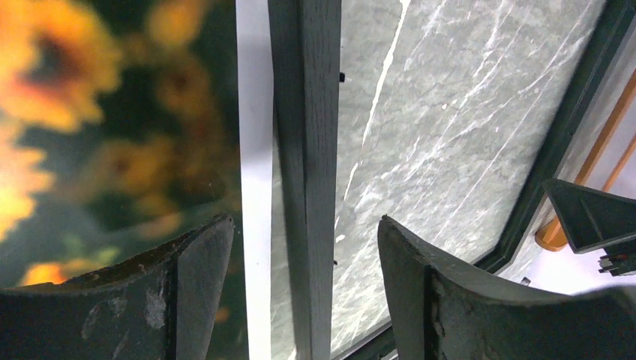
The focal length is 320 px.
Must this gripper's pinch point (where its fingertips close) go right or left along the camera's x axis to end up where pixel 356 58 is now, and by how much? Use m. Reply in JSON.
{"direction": "right", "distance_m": 0.027}

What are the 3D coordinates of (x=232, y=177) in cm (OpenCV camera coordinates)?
(-4.2, -0.2, 16.2)

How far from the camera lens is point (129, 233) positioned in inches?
5.73

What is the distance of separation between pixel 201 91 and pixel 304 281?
0.438 feet

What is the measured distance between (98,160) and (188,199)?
0.041m

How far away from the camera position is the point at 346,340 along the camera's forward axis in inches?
13.43

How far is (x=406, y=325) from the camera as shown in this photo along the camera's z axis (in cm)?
10.0

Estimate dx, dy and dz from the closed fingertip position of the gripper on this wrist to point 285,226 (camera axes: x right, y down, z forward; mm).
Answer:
(-14, 10, 54)

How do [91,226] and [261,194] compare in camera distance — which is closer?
[91,226]

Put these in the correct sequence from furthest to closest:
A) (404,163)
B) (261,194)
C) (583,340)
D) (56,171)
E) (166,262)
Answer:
(404,163) → (261,194) → (56,171) → (166,262) → (583,340)

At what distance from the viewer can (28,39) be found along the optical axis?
0.097m

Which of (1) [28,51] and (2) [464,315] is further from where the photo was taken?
(1) [28,51]

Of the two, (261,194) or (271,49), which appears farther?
(261,194)

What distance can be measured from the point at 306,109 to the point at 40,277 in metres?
0.131

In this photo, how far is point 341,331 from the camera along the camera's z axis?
324 mm

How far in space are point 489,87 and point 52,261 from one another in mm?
292

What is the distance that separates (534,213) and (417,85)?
0.307 m

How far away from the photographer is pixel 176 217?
15.5cm

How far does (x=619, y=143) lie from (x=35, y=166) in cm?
70.8

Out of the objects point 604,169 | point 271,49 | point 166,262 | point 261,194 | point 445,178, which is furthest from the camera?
point 604,169

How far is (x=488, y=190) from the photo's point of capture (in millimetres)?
349

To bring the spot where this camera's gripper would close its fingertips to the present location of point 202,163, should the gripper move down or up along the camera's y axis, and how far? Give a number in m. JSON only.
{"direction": "up", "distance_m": 0.026}

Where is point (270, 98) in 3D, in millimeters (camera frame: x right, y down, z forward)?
(-22, -39, 153)

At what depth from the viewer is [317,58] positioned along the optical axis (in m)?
0.125

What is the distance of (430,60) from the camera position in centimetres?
20.1

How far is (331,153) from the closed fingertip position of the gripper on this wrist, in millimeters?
34

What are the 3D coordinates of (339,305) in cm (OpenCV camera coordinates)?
(2.0, 11.3, 29.5)
